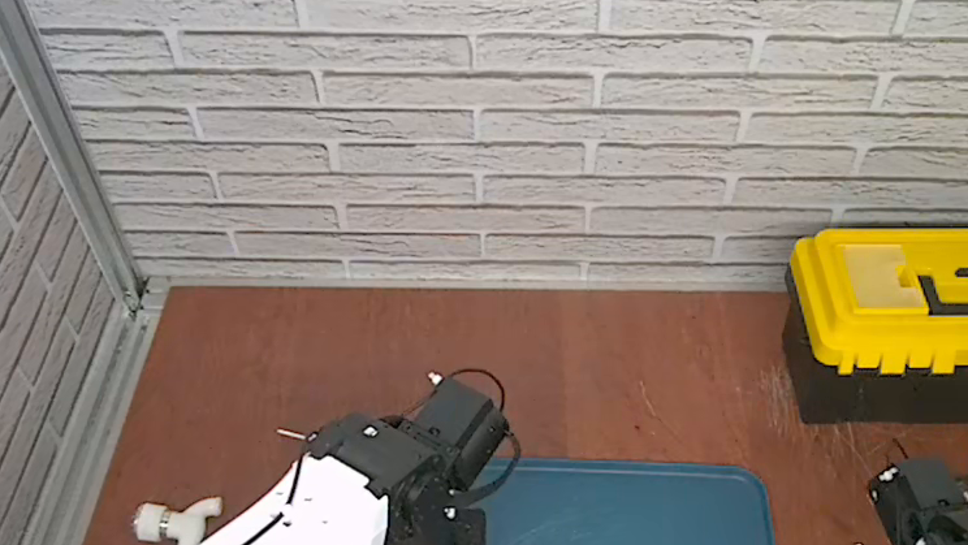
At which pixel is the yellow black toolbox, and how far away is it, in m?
(889, 324), 0.972 m
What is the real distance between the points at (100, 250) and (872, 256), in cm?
92.5
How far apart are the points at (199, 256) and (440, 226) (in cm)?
32.3
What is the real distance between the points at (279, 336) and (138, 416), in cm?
19.0
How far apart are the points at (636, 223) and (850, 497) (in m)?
0.422
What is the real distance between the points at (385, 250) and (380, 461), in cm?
68.2
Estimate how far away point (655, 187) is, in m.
1.151
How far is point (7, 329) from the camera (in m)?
0.986
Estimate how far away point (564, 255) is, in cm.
123.1
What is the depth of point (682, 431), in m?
1.088
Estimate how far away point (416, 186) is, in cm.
115.2
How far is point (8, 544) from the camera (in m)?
1.006
